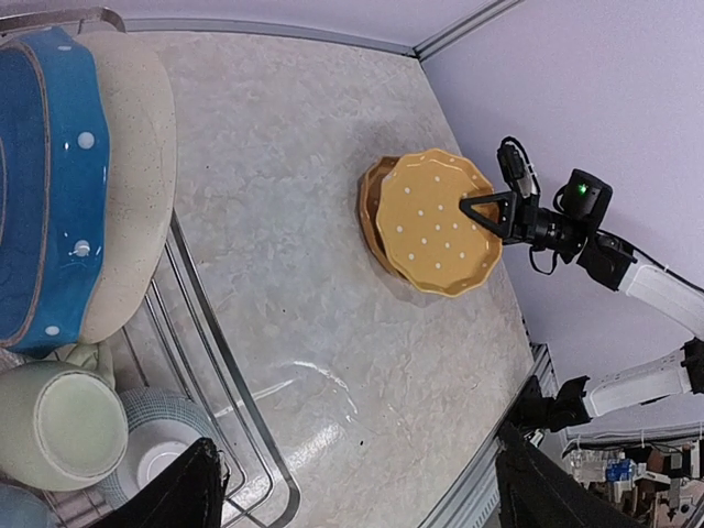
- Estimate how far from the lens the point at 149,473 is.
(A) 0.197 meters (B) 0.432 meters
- A
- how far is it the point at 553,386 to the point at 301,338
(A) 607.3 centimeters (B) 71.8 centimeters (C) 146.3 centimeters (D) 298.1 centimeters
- B
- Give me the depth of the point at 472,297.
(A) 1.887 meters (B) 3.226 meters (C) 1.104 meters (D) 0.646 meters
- D
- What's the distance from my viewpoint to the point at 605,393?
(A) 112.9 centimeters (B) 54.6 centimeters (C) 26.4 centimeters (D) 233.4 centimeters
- B
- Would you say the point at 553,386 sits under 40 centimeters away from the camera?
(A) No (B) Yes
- A
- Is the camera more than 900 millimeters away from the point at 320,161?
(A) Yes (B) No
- B
